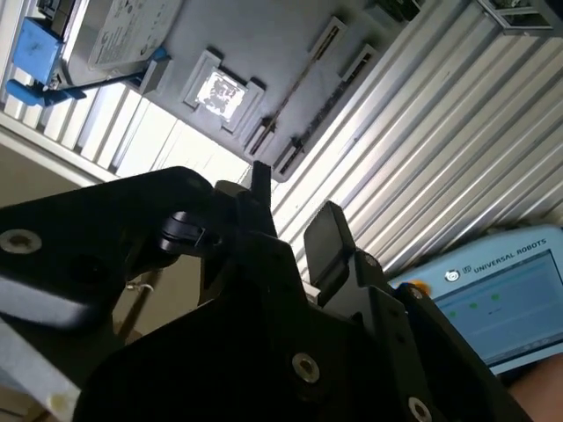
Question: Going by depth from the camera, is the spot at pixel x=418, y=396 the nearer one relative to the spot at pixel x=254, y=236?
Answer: Yes.

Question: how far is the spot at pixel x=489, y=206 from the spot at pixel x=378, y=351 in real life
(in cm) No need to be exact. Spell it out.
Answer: Thirty-nine centimetres.

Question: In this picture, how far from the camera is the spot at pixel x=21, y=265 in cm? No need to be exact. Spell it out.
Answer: Six centimetres.

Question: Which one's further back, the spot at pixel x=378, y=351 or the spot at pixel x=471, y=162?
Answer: The spot at pixel x=471, y=162.

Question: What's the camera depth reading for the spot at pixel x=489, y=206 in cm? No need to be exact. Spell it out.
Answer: Forty centimetres.

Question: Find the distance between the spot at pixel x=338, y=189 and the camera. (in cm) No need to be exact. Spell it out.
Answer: Thirty-nine centimetres.

